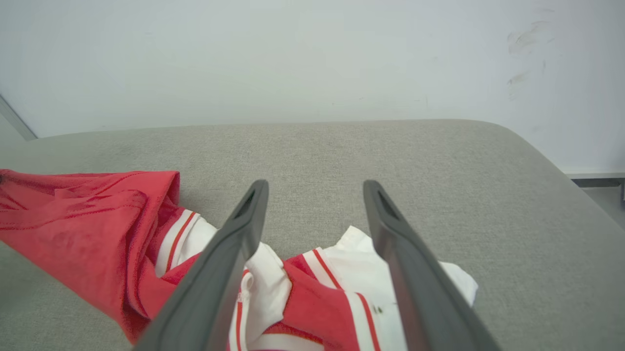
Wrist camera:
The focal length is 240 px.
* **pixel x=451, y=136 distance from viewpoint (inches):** 15.6
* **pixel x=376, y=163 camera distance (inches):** 13.3
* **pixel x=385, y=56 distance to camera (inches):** 20.9
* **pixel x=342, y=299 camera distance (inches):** 6.9
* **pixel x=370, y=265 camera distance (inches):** 8.3
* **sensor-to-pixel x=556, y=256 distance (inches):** 8.8
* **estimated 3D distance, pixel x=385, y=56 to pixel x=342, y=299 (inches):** 20.6
